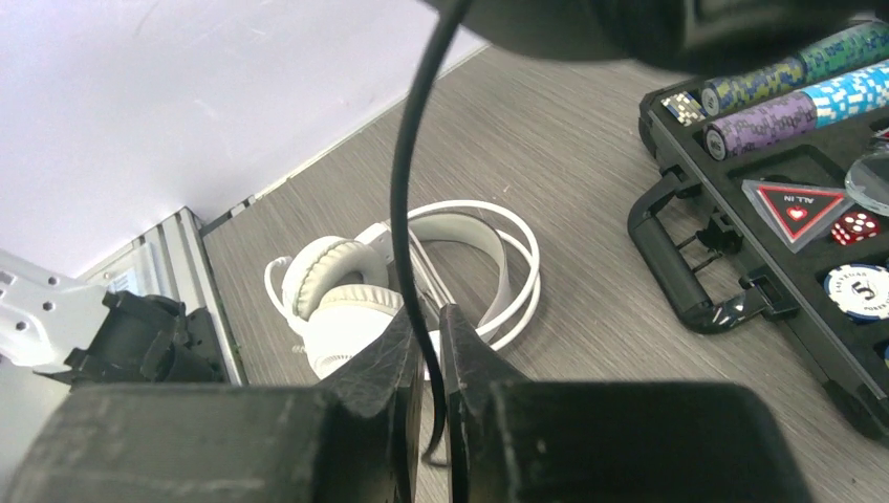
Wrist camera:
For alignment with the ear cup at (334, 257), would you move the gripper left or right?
left
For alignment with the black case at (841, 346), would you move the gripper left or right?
right
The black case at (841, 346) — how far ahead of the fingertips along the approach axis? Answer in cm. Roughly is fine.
5
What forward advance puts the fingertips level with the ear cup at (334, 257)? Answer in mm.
161
